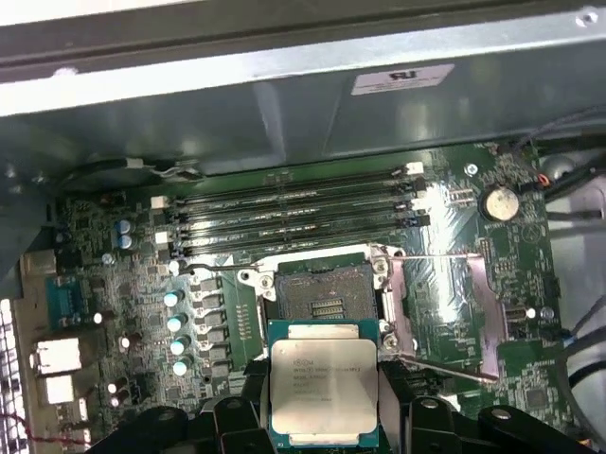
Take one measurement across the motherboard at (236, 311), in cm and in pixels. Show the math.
Real span ~ 30.8 cm
Opposite edges: (51, 328), (556, 283)
Span in pixels = sqrt((556 - 51)**2 + (328 - 283)**2) = 507 px
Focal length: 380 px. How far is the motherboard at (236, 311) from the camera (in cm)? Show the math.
Depth = focal length * real span / span in pixels = 380 * 30.8 / 507 = 23.1 cm
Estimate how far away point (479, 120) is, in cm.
18.9
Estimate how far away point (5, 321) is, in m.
0.190
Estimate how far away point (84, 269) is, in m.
0.232
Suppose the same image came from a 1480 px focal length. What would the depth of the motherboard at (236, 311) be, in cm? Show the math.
Depth = focal length * real span / span in pixels = 1480 * 30.8 / 507 = 89.9 cm
